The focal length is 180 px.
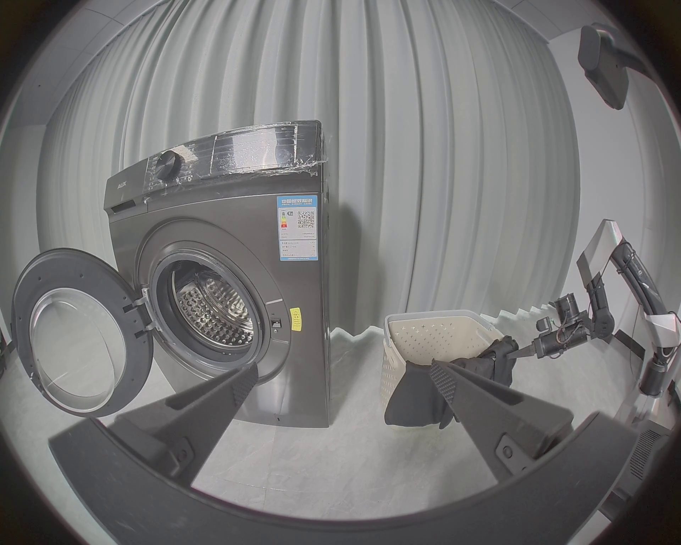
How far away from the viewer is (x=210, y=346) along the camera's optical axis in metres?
0.473

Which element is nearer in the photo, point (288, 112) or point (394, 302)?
point (288, 112)

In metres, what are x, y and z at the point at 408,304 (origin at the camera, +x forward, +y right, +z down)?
(1.070, 0.417, 0.196)

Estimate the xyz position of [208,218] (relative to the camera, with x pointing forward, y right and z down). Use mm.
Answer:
(291, -247, -100)

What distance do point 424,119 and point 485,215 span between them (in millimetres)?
637

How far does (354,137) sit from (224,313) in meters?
0.928

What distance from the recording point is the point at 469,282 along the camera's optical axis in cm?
103.1

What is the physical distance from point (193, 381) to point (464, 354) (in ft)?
3.297

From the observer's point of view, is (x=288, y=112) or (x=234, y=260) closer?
(x=234, y=260)

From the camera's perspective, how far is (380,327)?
110.7 centimetres

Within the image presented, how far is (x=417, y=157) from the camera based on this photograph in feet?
2.397

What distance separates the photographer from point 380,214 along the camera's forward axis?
90.3cm

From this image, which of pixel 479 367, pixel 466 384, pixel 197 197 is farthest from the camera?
pixel 479 367

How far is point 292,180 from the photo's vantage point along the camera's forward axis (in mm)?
277

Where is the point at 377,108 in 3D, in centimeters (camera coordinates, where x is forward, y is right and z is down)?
(68.2, 17.9, -77.8)

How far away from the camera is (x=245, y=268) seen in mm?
336

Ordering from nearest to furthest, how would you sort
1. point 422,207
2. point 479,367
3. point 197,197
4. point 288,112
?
1. point 197,197
2. point 479,367
3. point 288,112
4. point 422,207

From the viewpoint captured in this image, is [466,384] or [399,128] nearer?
[466,384]

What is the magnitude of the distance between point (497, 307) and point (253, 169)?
159.0 cm

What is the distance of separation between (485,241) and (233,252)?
1.249 m

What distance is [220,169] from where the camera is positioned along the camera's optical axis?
0.256 m

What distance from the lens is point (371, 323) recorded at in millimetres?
1125

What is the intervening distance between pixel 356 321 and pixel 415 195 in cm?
73.0
